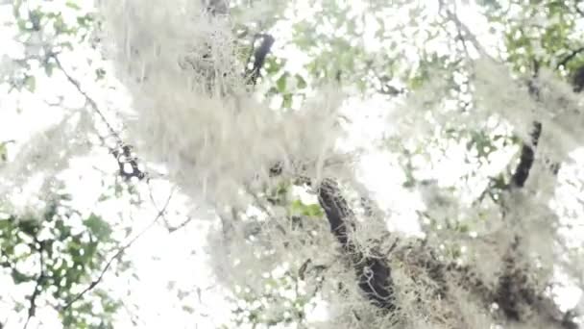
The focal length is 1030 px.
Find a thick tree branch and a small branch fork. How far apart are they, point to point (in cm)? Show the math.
Thick tree branch: pixel (360, 262), depth ~ 307.7 cm
Small branch fork: pixel (121, 145), depth ~ 306.4 cm
Offset in the image plane ~ 79.3 cm
Depth offset = 307.7 - 306.4 = 1.3 cm
Distance = sqrt(offset in the image plane**2 + depth offset**2) = sqrt(79.3**2 + 1.3**2) = 79.3 cm
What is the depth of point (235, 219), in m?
2.96
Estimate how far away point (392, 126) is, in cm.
321.1
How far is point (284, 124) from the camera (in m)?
2.73
